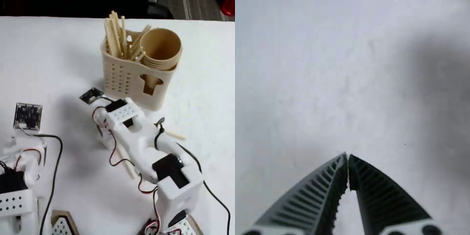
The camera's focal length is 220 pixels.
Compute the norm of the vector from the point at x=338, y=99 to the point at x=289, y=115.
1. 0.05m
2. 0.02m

1.

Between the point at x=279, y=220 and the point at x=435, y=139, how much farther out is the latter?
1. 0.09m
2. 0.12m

1.

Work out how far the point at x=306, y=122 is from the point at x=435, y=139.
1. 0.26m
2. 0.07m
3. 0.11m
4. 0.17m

3.

